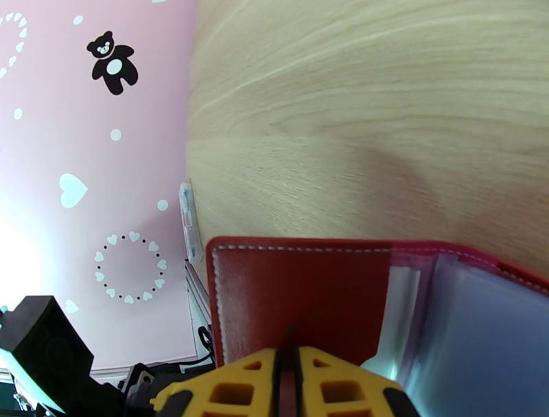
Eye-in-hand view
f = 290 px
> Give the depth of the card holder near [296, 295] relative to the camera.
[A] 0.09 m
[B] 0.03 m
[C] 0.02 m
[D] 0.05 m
A
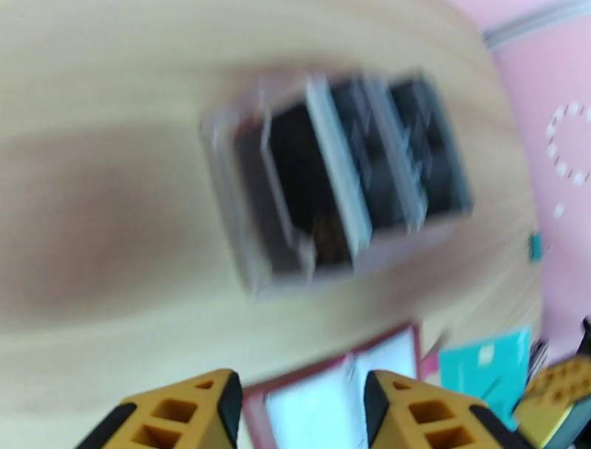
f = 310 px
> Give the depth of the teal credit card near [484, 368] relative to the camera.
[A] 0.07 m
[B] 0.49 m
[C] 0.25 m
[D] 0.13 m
D
